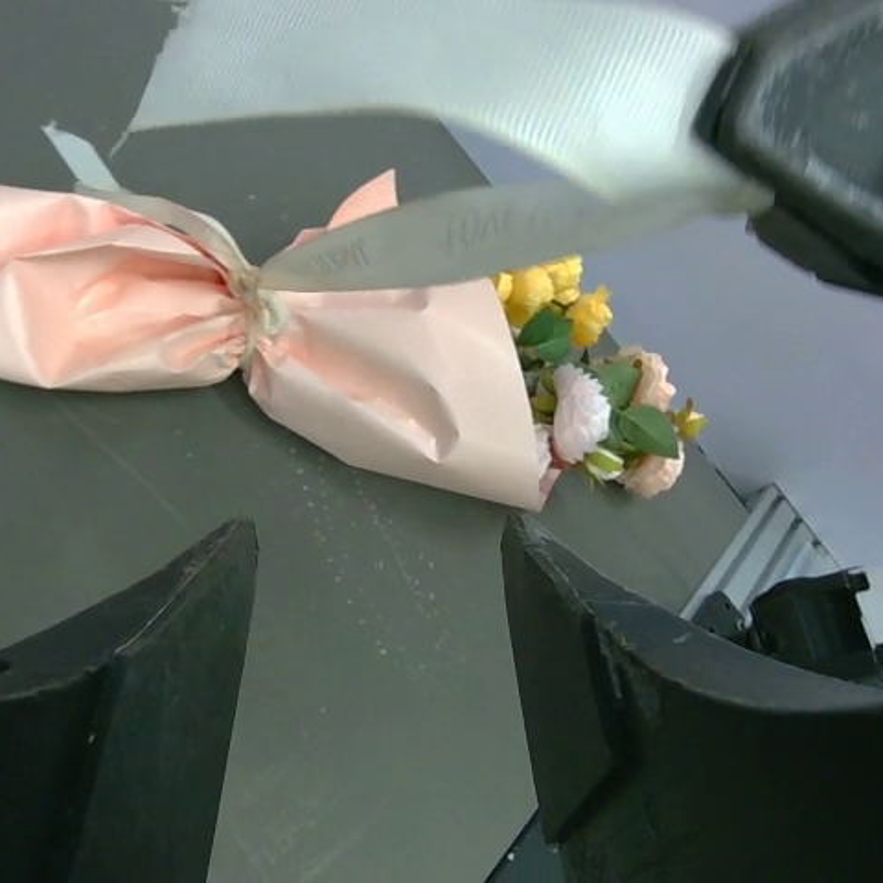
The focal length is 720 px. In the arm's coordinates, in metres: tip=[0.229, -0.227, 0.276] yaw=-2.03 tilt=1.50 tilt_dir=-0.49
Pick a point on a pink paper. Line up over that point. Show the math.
Pink paper: at (54, 289)
Going straight down, the gripper lands at: (112, 766)
Offset right in the image ≈ -0.092 m
Offset up in the image ≈ 0.227 m
Image right, in the arm's axes = (cos(yaw), sin(yaw)) = (cos(-2.03), sin(-2.03)) = (-0.443, -0.896)
Image up, in the arm's axes = (-sin(yaw), cos(yaw)) = (0.896, -0.443)
Move = offset right × image right + offset up × image up = -0.092 × (-0.443, -0.896) + 0.227 × (0.896, -0.443) = (0.244, -0.018) m
Goal = tip + move = (0.229, -0.227) + (0.244, -0.018) = (0.473, -0.245) m
Length of the move = √(0.244² + (-0.018)²) = 0.245 m
Lined up to begin with (within 0.02 m)? 0.245 ≥ 0.02, so no
